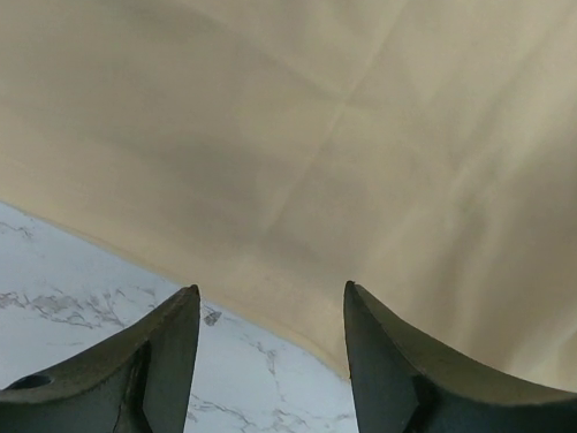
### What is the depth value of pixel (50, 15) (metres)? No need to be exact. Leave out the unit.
0.17

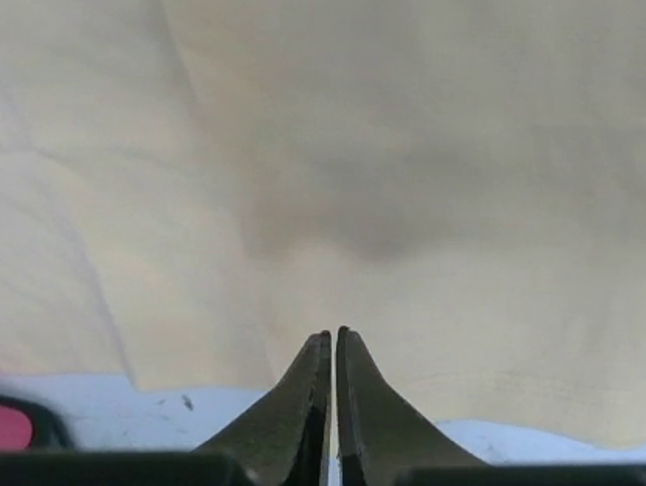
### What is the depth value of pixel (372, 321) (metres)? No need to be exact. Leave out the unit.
0.22

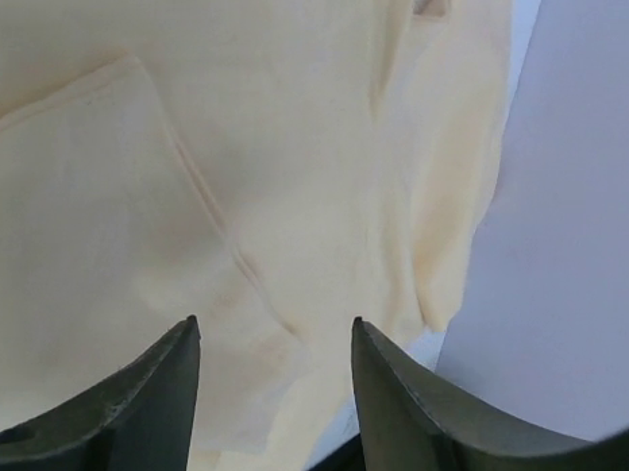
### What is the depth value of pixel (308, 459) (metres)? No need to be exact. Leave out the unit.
0.36

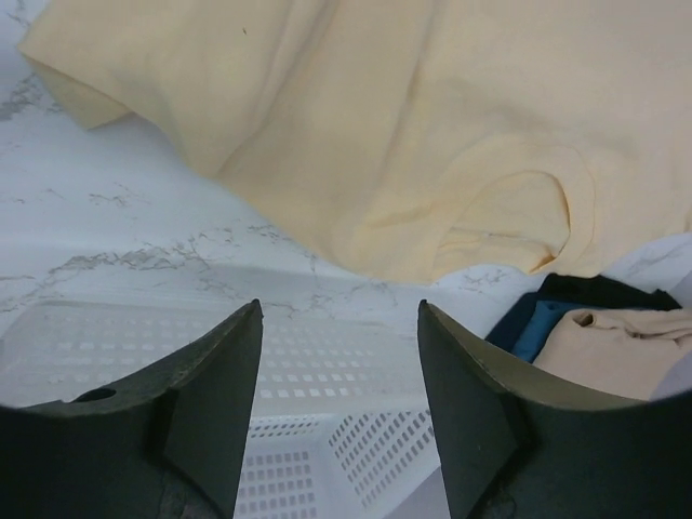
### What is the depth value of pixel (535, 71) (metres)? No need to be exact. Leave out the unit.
0.27

